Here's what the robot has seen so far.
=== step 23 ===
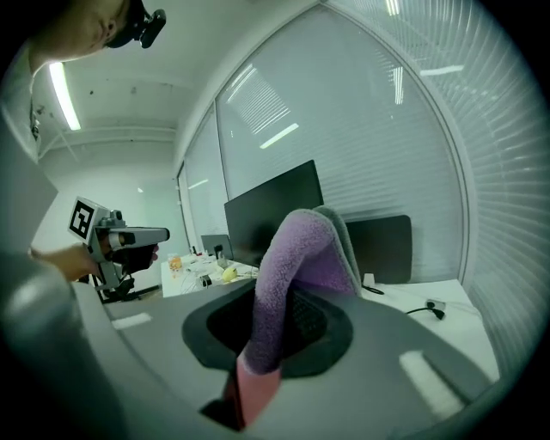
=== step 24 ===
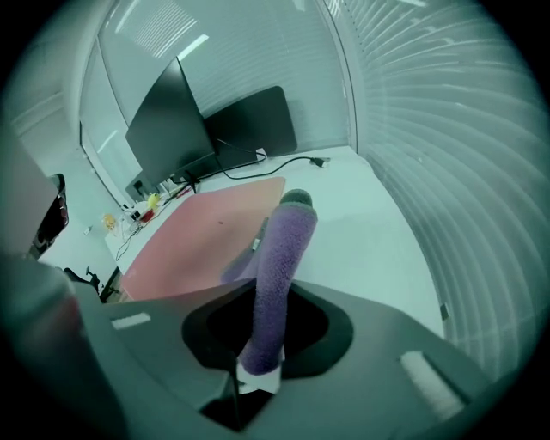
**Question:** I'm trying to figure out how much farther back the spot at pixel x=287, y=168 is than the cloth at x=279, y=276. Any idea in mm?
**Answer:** 327 mm

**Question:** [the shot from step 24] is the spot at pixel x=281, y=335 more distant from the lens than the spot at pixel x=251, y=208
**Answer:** No

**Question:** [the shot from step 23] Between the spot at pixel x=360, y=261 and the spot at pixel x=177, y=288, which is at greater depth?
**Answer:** The spot at pixel x=177, y=288

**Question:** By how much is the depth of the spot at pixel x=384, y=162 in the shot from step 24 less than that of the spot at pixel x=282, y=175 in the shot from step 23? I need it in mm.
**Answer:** 155 mm

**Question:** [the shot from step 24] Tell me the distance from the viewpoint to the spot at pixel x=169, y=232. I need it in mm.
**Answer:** 354 mm

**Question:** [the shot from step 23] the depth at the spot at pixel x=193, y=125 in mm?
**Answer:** 1498 mm

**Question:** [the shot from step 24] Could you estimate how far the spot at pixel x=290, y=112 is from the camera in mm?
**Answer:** 417 mm

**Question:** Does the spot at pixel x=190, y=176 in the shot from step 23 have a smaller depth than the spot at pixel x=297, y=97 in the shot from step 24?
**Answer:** No

